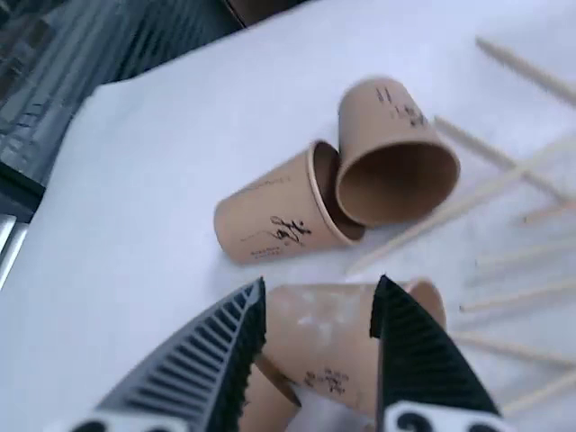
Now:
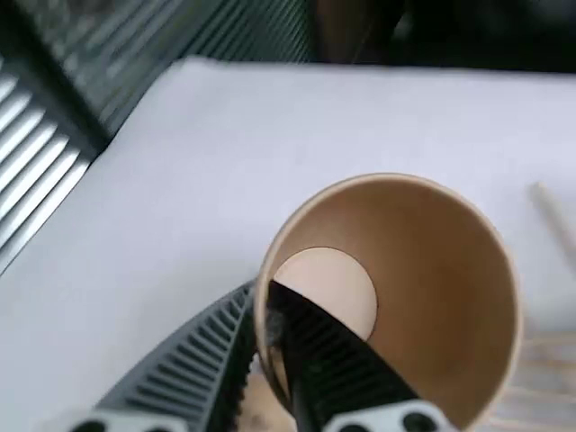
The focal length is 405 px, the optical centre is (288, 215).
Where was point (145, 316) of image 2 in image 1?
[112, 343]
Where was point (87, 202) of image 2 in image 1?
[35, 252]
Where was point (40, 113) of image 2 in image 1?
out of view
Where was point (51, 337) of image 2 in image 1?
[28, 402]
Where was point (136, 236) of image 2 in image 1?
[86, 265]
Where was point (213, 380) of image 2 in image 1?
on the gripper
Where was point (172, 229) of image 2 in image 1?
[120, 243]
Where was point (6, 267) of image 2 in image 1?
out of view
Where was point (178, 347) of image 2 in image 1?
on the gripper
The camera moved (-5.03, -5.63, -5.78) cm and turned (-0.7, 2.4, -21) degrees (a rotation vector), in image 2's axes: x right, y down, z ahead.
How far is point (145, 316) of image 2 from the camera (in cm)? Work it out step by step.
In image 1: (112, 343)
Lens distortion: small
With the camera's turn undone = (112, 343) rotated by (0.7, -2.4, 21) degrees = (58, 264)
Parallax in x = 58 − 145 = -87 px
Pixels from centre = 58 − 288 = -230 px
Depth = (focal length × move right − pixels from centre × move ahead) ÷ parallax = (405 × (-5.03) − (-230) × (-5.78)) ÷ (-87) = (-2037.15 − 1329.4) ÷ (-87) = -3366.55 ÷ (-87) = 38.7 cm
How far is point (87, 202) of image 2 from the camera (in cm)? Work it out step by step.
In image 1: (35, 252)
Lens distortion: small
With the camera's turn undone = (35, 252) rotated by (0.7, -2.4, 21) degrees = (16, 149)
Parallax in x = 16 − 87 = -71 px
Pixels from centre = 16 − 288 = -272 px
Depth = (focal length × move right − pixels from centre × move ahead) ÷ parallax = (405 × (-5.03) − (-272) × (-5.78)) ÷ (-71) = (-2037.15 − 1572.16) ÷ (-71) = -3609.31 ÷ (-71) = 50.8 cm
